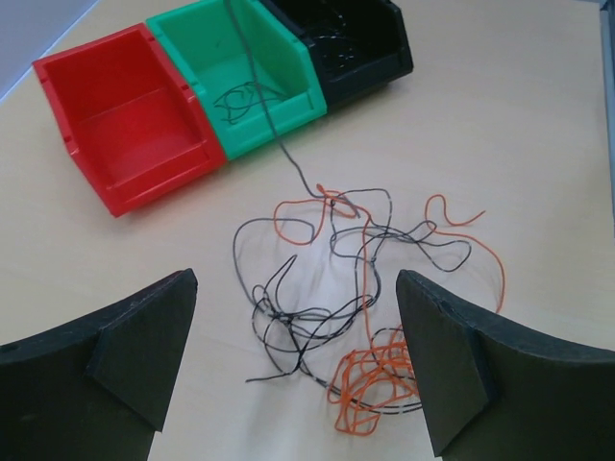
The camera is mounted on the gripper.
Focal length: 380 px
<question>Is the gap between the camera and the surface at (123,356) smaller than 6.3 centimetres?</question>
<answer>no</answer>
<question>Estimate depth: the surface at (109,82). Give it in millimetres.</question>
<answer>The estimated depth of the surface at (109,82) from the camera is 419 millimetres.</answer>
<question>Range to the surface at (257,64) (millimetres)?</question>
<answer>The camera sees the surface at (257,64) at a depth of 476 millimetres.</answer>
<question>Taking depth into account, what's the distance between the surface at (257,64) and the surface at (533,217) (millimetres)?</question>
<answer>The distance of the surface at (257,64) from the surface at (533,217) is about 367 millimetres.</answer>
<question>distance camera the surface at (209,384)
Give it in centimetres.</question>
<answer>In camera coordinates, the surface at (209,384) has a depth of 30.1 centimetres.</answer>
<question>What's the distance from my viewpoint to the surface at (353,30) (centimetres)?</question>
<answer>The distance from the camera to the surface at (353,30) is 47.8 centimetres.</answer>
